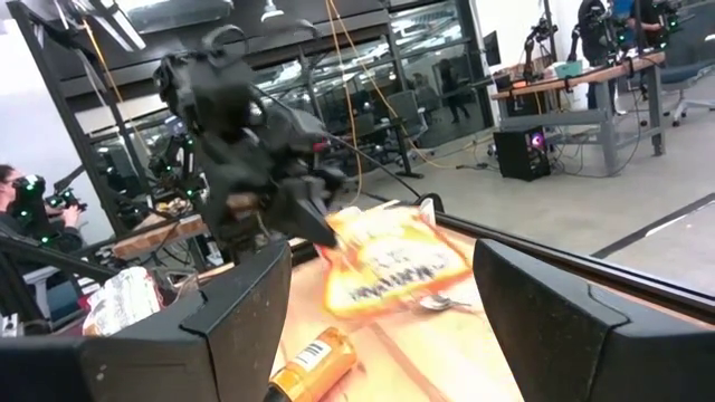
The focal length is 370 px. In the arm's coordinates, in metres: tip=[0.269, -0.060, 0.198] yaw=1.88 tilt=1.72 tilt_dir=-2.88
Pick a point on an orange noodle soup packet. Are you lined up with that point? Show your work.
Orange noodle soup packet: at (396, 261)
Going straight down, the gripper lands: below the picture
Offset right in the picture ≈ -0.001 m
Offset up in the picture ≈ 0.194 m
Picture right, in the arm's axes = (cos(yaw), sin(yaw)) = (cos(1.88), sin(1.88)) = (-0.304, 0.953)
Picture up, in the arm's axes = (-sin(yaw), cos(yaw)) = (-0.953, -0.304)
Move = offset right × picture right + offset up × picture up = -0.001 × (-0.304, 0.953) + 0.194 × (-0.953, -0.304) = (-0.185, -0.060) m
New position = tip + move = (0.269, -0.060) + (-0.185, -0.060) = (0.084, -0.120) m
Length of the move = √((-0.185)² + (-0.060)²) = 0.194 m
Lined up (within 0.02 m)? 0.194 ≥ 0.02, so no
